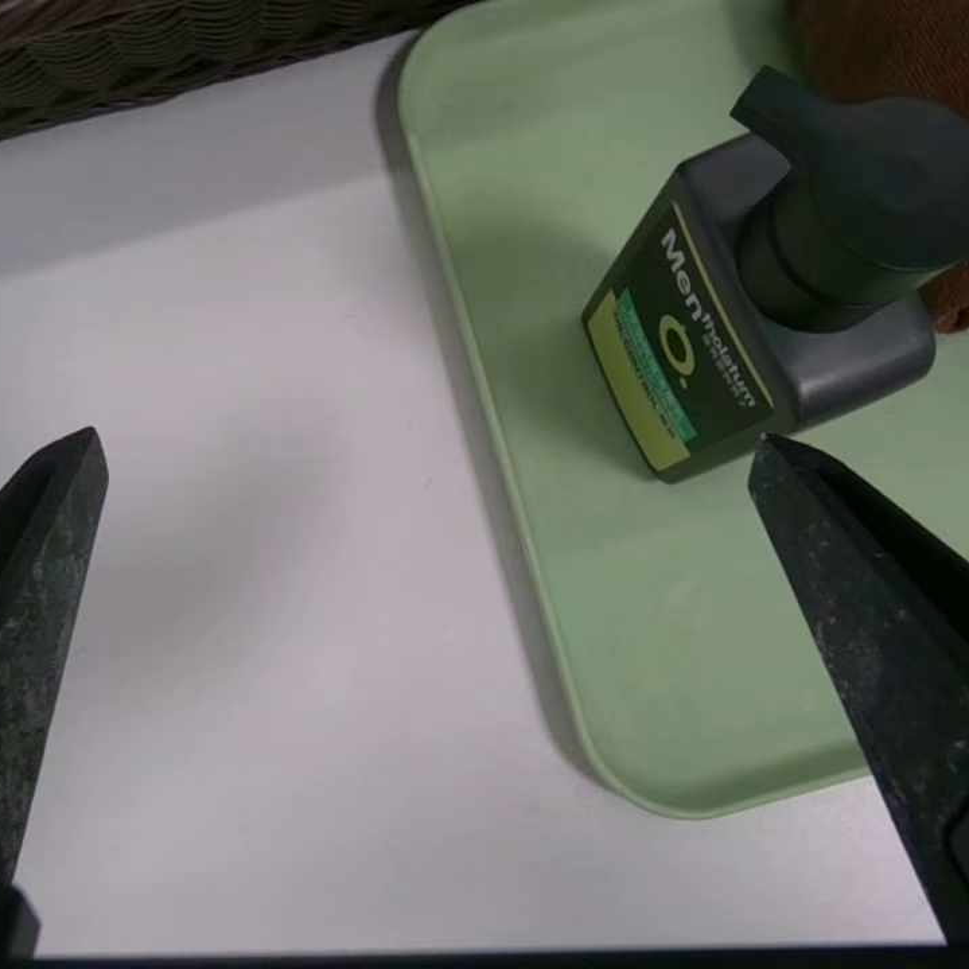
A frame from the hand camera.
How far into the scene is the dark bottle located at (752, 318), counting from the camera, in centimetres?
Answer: 17.9 centimetres
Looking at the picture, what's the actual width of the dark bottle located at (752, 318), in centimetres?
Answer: 6.7 centimetres
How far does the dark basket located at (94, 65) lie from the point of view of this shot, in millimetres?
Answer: 255 millimetres
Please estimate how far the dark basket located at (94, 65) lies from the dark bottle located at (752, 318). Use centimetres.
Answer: 19.9 centimetres
